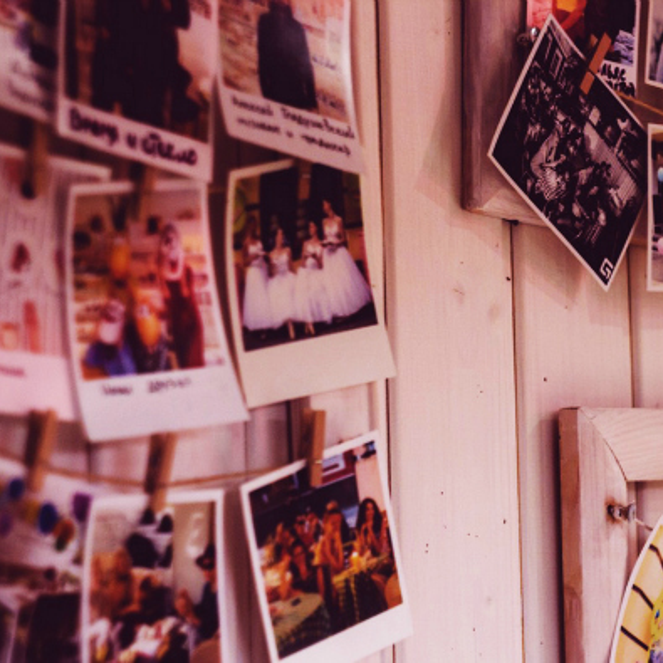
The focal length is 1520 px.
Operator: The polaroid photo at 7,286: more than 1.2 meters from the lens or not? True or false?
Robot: false
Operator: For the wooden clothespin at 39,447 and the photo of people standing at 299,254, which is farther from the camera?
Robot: the photo of people standing
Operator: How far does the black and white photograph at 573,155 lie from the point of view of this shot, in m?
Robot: roughly 0.776 meters
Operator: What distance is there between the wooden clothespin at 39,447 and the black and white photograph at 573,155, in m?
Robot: roughly 0.319 meters
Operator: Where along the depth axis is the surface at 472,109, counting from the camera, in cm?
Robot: roughly 74.9 centimeters
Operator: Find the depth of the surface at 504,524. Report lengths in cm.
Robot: roughly 75.7 centimeters
